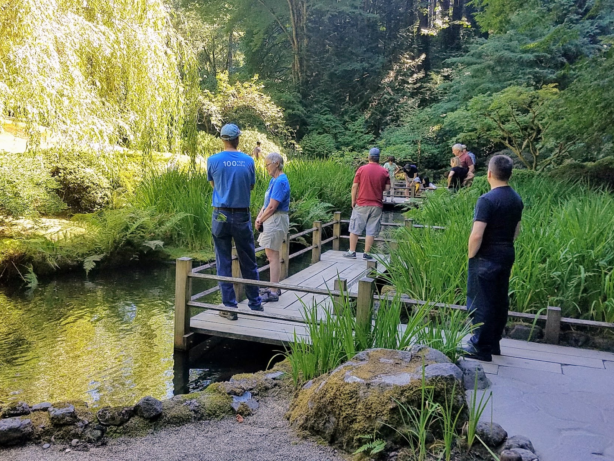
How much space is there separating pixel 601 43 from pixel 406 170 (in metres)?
7.81

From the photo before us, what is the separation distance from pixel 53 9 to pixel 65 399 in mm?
7435

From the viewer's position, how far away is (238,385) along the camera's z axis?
3.98 metres

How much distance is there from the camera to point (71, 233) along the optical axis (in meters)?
9.35

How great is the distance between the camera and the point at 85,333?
6079 millimetres

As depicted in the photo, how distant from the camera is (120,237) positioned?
374 inches

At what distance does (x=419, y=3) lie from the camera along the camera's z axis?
3173cm

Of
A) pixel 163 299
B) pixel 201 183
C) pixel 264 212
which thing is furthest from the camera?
pixel 201 183

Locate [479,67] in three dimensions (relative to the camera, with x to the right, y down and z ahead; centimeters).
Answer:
(598, -566, 1865)

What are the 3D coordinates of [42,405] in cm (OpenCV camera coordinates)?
(-185, 122, 364)

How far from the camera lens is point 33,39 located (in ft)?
27.8

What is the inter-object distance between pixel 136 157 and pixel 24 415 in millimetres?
8870

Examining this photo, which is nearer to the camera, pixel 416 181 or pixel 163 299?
pixel 163 299

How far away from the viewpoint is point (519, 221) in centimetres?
416

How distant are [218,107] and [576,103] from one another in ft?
45.7

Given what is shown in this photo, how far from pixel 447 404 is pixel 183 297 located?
319 cm

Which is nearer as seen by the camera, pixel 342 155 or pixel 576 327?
pixel 576 327

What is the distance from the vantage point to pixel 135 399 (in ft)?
14.6

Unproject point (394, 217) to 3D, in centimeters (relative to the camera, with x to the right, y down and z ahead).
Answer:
(255, -38, 1562)

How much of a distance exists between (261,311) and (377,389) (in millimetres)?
2643

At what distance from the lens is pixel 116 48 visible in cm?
1025

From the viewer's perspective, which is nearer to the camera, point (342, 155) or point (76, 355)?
point (76, 355)

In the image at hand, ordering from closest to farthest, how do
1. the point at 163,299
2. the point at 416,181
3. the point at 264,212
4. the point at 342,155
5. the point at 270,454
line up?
1. the point at 270,454
2. the point at 264,212
3. the point at 163,299
4. the point at 416,181
5. the point at 342,155
